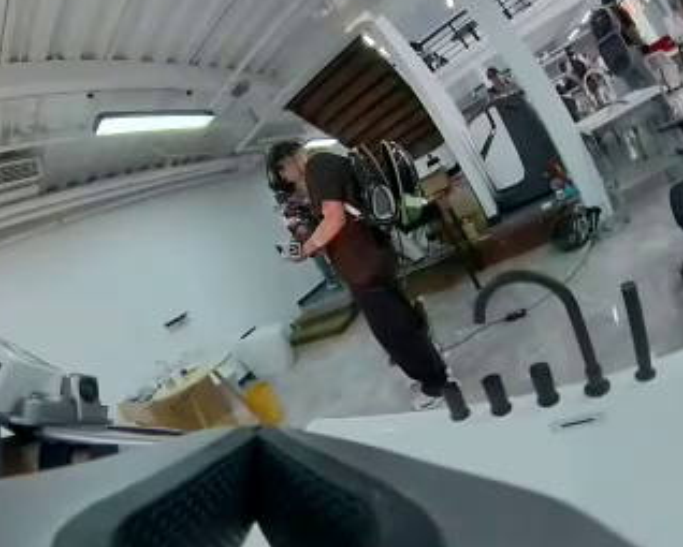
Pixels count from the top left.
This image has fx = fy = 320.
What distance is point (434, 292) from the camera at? Around 297.7 centimetres.
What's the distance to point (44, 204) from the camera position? The camera is 179.7 centimetres from point (44, 204).
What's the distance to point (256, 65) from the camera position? Approximately 264.1 centimetres.
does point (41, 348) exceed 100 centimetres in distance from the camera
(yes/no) yes
